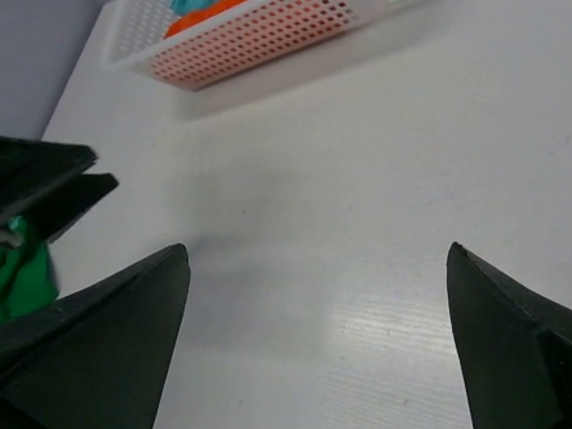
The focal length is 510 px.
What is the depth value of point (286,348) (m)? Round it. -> 0.41 meters
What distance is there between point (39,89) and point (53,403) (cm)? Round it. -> 92 centimeters
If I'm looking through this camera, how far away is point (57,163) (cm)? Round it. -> 36 centimeters
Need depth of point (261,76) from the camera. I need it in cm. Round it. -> 56 centimeters
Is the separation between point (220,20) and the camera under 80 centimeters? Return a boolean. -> true
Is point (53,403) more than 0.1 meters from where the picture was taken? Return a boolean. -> false
